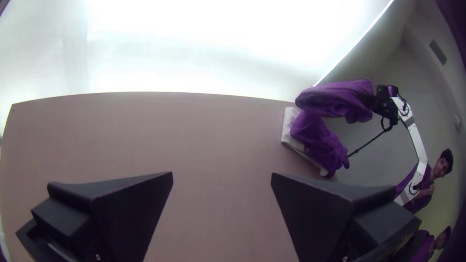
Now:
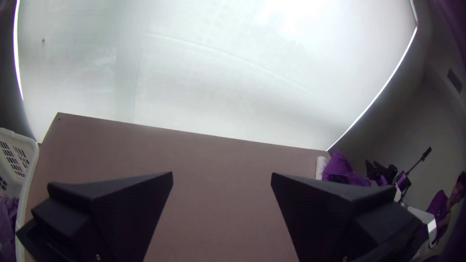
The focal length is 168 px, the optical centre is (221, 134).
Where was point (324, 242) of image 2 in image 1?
on the gripper
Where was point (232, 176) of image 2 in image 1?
[184, 133]
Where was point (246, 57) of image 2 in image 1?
[194, 5]
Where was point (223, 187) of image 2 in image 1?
[175, 145]
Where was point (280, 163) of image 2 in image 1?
[242, 115]
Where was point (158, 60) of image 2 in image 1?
[99, 23]
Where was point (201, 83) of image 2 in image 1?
[146, 39]
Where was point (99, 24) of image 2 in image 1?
[41, 5]
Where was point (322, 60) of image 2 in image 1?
[284, 6]
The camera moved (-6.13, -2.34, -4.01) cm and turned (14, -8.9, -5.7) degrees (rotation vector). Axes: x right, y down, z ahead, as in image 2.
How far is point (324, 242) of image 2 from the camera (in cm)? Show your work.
In image 1: it moves with the camera, so can't triangulate
Depth ≈ 4.9 cm
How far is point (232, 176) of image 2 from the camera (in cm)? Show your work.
In image 1: (184, 133)
Lens distortion: small
Corrected for the turn = (184, 133) rotated by (-14, 8.9, 5.7) degrees = (208, 172)
Disparity in x = 208 − 232 = -24 px
Pixels from centre = 208 − 221 = -13 px
Depth = (focal length × move right − pixels from centre × move ahead) ÷ disparity = (168 × (-6.13) − (-13) × (-4.01)) ÷ (-24) = (-1029.84 − 52.13) ÷ (-24) = -1081.97 ÷ (-24) = 45.1 cm
